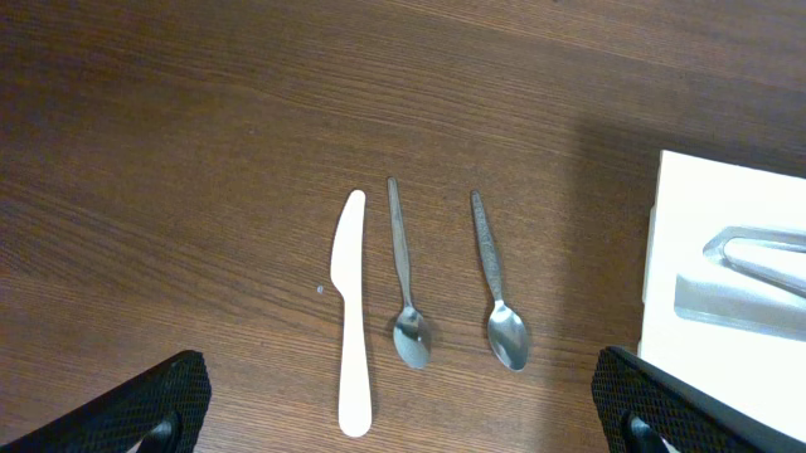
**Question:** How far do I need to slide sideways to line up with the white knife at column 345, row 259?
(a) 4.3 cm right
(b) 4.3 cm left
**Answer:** b

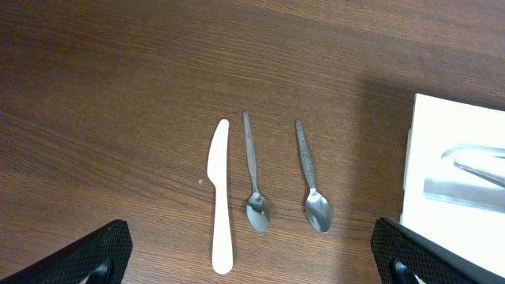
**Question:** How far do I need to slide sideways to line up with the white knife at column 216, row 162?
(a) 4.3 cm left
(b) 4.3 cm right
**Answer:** a

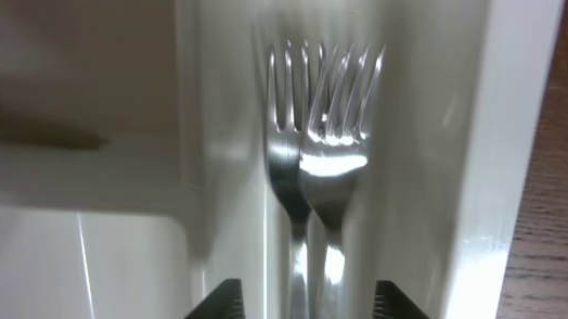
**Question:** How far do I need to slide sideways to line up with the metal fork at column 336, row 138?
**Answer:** 1.3 cm right

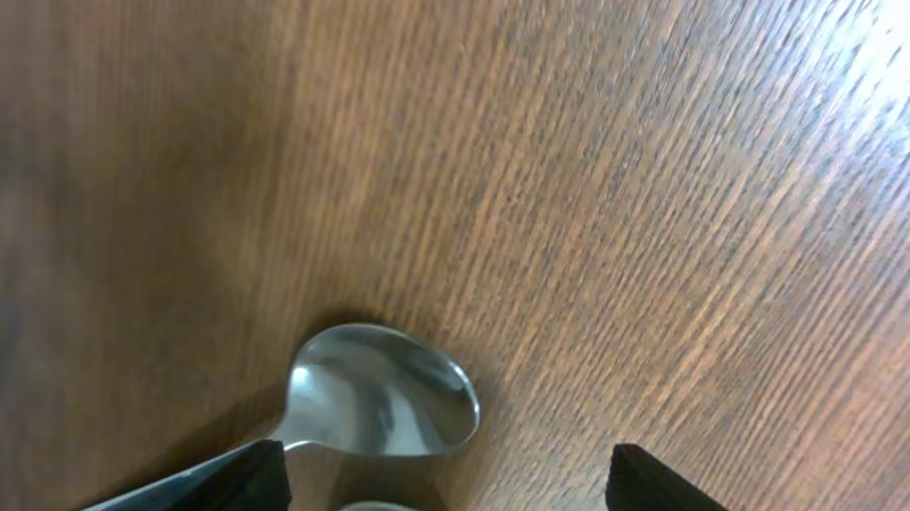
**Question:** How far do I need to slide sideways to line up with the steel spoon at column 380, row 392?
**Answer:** 1.7 cm left

